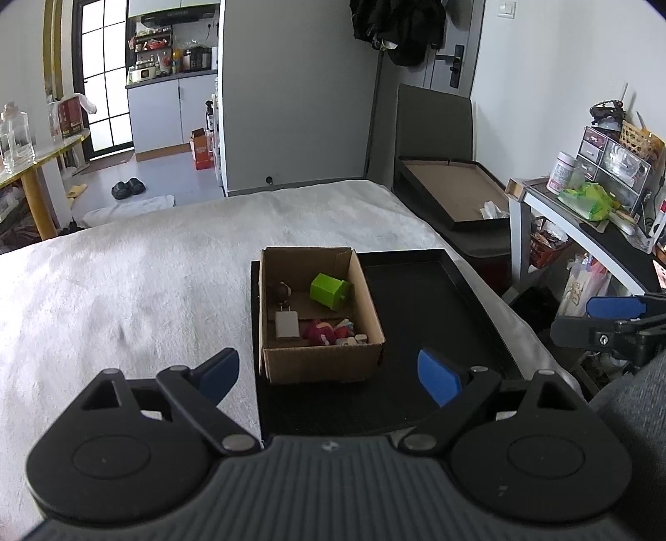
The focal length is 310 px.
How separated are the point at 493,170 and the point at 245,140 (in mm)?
1303

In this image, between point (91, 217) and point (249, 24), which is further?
point (91, 217)

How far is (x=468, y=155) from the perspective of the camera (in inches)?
43.92

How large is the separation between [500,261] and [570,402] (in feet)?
2.810

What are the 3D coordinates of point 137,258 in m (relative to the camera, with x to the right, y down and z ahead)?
(-0.440, -0.043, 0.616)

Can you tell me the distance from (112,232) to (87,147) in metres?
2.839

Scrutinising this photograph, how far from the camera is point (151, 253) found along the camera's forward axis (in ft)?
2.080

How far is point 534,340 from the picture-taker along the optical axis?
0.496m

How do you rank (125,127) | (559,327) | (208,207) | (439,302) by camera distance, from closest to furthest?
(559,327), (439,302), (208,207), (125,127)

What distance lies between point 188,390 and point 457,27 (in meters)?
1.526

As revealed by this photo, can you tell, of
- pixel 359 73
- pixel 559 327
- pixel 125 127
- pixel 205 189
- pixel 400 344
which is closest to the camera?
pixel 559 327

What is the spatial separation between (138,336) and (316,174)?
1683mm

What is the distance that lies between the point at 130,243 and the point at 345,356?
62.0cm

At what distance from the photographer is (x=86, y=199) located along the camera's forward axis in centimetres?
178.6

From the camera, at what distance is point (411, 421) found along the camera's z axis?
0.383m

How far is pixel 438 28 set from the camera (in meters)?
0.995

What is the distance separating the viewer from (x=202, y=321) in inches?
19.29

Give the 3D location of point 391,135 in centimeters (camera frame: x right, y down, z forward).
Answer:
(38.0, -85.0, 169.2)

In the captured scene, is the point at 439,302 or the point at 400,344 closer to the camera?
the point at 400,344

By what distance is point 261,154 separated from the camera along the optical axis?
5.563 ft

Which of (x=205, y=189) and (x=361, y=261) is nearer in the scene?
(x=361, y=261)

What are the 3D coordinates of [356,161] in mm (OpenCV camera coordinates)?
(185, -777, 1969)

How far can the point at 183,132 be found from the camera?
93.62 inches
